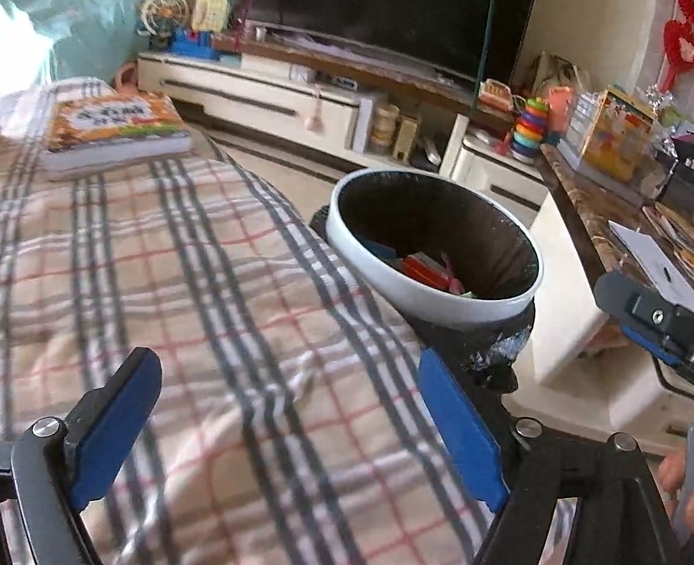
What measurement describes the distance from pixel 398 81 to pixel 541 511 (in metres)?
1.38

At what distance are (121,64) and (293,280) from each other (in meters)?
1.81

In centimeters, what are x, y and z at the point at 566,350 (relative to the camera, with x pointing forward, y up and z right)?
(67.7, -14.4, 45.4)

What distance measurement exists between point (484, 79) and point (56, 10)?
1966 millimetres

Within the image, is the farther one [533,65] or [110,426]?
[533,65]

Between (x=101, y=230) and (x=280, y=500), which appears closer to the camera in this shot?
(x=280, y=500)

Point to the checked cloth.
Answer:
[59, 287]

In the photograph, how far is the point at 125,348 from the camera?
0.598 feet

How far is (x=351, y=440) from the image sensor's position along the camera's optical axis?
0.18m

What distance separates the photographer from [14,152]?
0.29 meters

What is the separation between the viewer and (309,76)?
4.366 feet

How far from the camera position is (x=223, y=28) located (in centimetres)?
136.2

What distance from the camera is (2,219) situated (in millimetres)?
211

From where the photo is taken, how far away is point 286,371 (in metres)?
0.20

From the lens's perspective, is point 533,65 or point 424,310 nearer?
point 424,310

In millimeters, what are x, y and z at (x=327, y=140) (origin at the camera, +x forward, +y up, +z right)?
(1392, 544, -65)

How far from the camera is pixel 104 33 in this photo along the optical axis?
1192 mm

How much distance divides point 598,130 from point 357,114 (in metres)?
0.87
